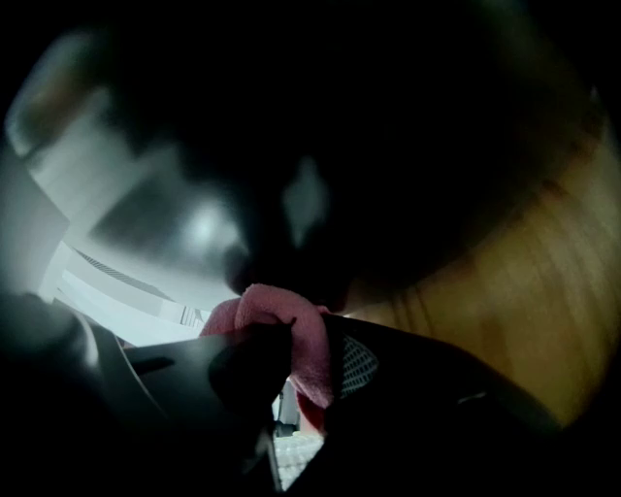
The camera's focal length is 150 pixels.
**Question:** What's the distance from my viewpoint to the surface at [245, 298]? Reply in plain English.
**Answer:** Approximately 9.4 centimetres.

**Question:** What's the distance from my viewpoint to the surface at [228, 324]? Reply in plain English.
**Answer:** Approximately 8.7 centimetres.

**Question:** What's the distance from my viewpoint to the surface at [250, 305]? Reply in plain English.
**Answer:** Approximately 9.2 centimetres.

**Question:** What's the distance from my viewpoint to the surface at [258, 298]? Reply in plain English.
**Answer:** Approximately 9.4 centimetres.

**Question:** Distance of the surface at [228, 324] relative to the surface at [250, 305]? Reply in plain English.
**Answer:** Roughly 2.2 centimetres.

